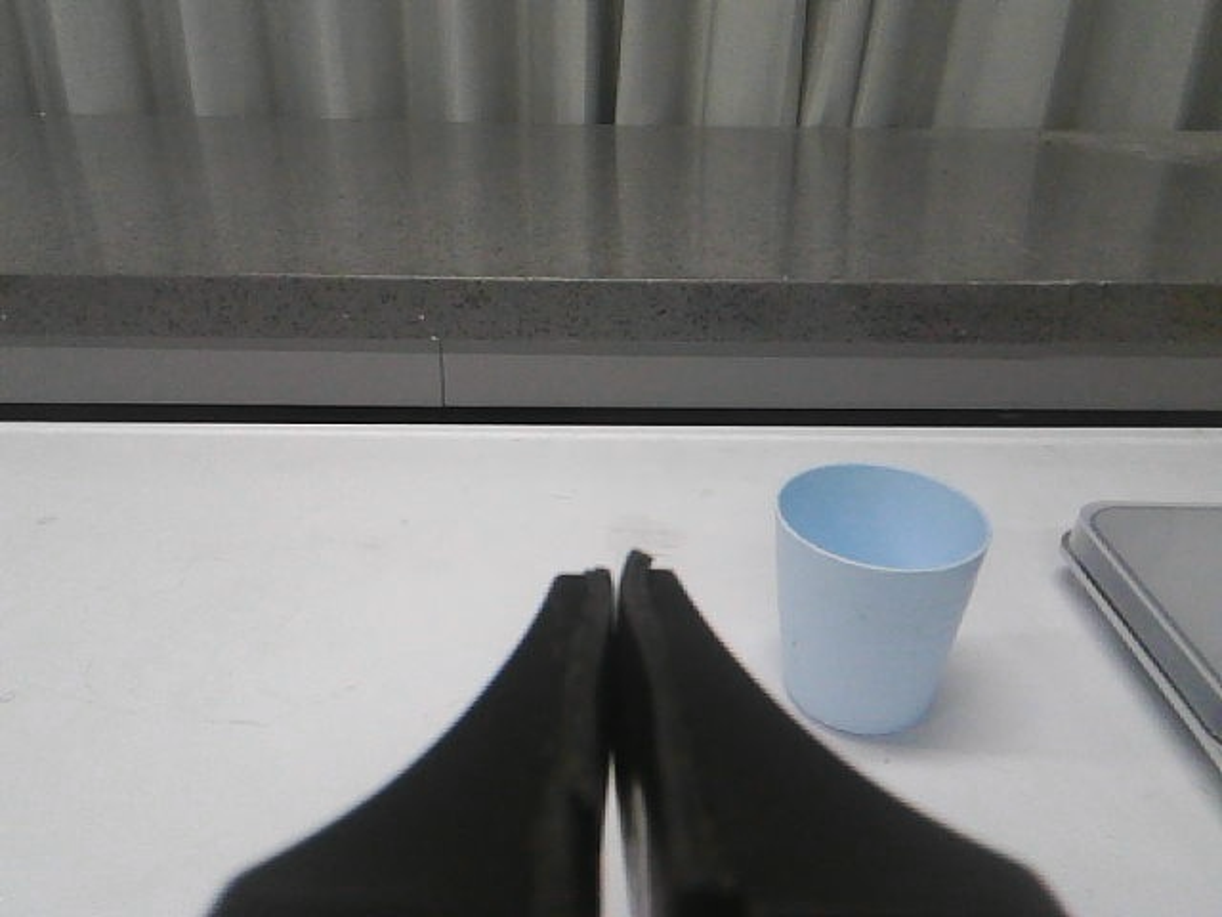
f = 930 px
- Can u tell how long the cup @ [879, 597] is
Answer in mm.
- Roughly 102 mm.
